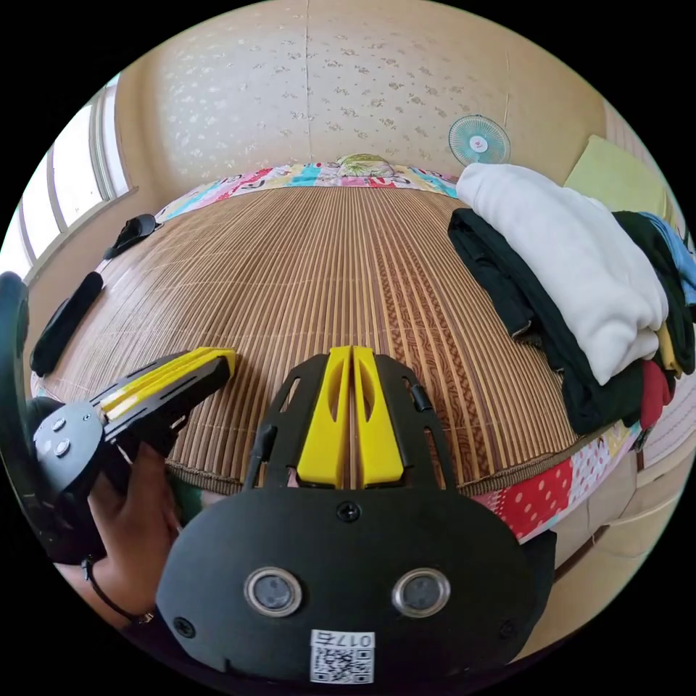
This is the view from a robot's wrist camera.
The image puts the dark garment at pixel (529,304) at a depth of 19 centimeters.
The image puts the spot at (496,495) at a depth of 12 centimeters.
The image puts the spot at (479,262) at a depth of 28 centimeters.
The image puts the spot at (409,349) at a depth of 20 centimeters.
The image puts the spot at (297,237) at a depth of 35 centimeters.
